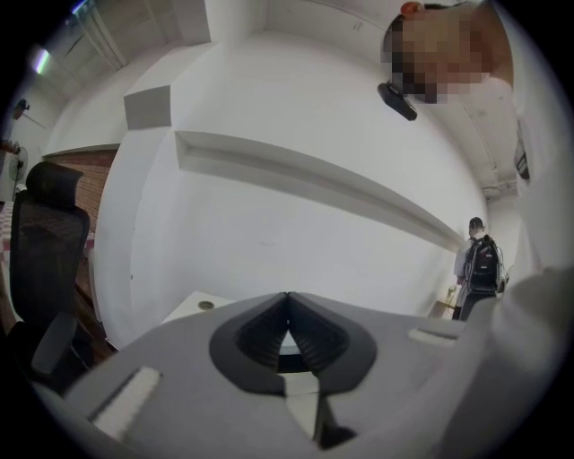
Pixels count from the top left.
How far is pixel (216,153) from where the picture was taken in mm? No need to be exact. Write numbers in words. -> six hundred ninety-two millimetres
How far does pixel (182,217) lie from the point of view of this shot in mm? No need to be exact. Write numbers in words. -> six hundred fifty-seven millimetres
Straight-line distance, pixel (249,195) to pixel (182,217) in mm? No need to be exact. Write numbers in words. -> four hundred thirteen millimetres
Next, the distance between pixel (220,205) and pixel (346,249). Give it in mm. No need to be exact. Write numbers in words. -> seven hundred eighty-five millimetres
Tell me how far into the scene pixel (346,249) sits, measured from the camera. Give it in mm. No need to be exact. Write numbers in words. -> seven hundred ninety-four millimetres
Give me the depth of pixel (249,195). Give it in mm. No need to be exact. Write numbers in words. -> seven hundred seventeen millimetres
